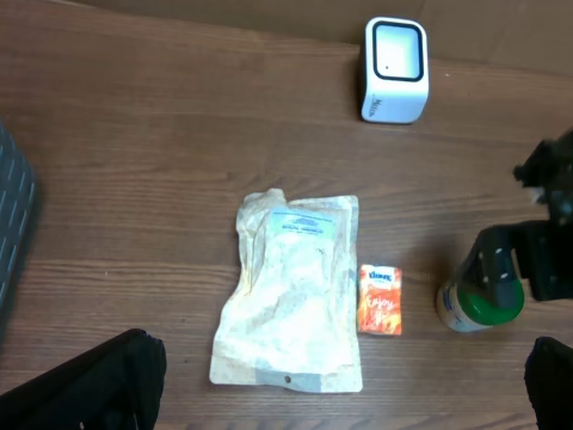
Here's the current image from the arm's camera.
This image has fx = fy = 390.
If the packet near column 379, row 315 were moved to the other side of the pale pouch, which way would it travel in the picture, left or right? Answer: left
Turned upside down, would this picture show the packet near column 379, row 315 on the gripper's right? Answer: no
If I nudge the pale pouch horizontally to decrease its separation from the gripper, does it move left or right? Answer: right
